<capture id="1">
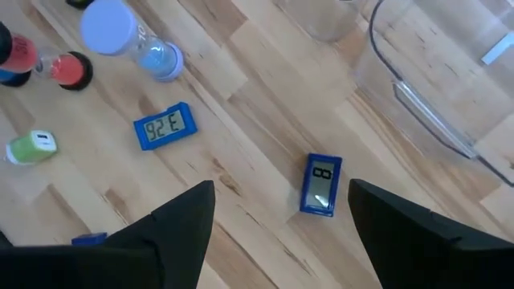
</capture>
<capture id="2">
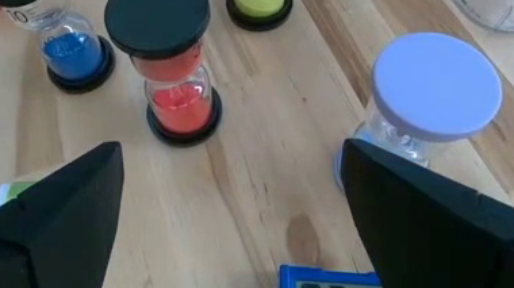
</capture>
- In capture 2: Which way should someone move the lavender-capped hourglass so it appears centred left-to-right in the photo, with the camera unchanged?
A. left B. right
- A
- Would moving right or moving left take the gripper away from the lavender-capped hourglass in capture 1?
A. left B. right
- B
